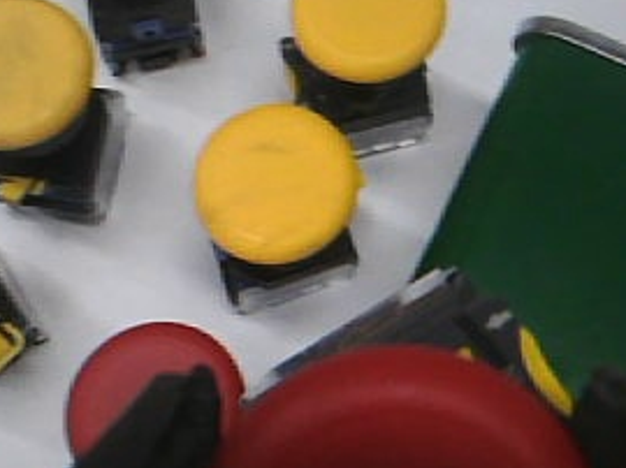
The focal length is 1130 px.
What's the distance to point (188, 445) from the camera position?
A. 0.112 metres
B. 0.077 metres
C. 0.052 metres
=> A. 0.112 metres
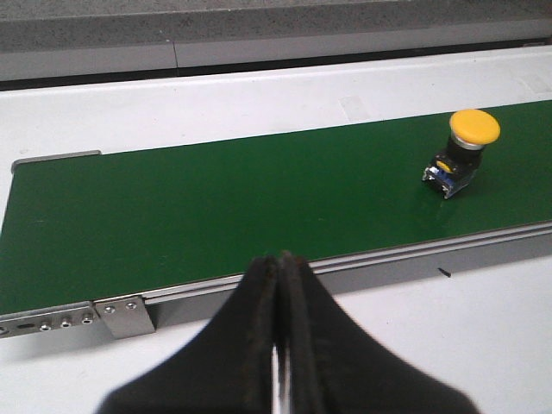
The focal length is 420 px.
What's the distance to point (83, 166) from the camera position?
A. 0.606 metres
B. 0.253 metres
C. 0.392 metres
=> C. 0.392 metres
